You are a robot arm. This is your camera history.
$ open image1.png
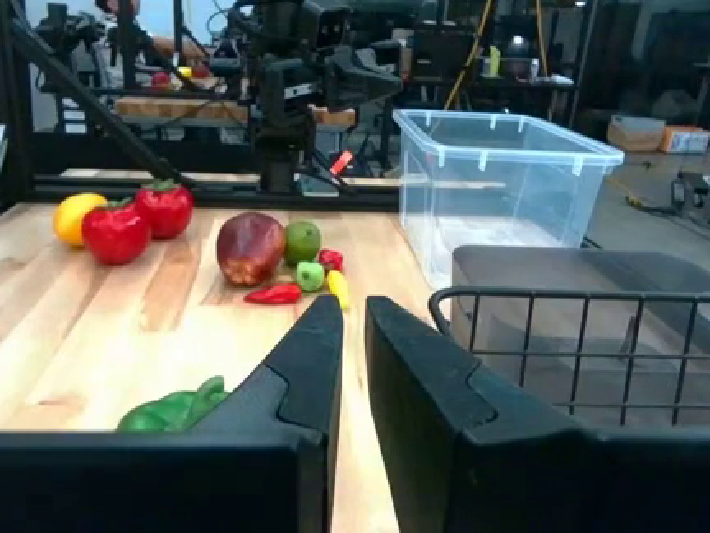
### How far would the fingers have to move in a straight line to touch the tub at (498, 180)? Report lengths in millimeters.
416 mm

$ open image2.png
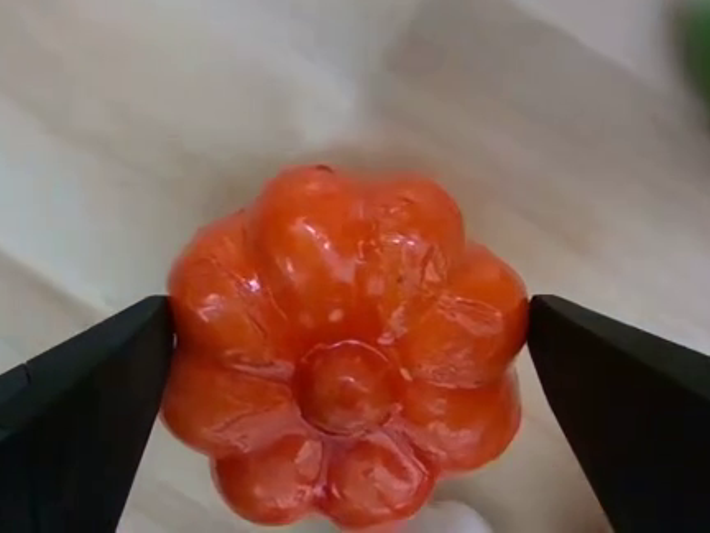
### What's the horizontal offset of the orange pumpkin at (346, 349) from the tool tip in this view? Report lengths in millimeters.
left 5 mm

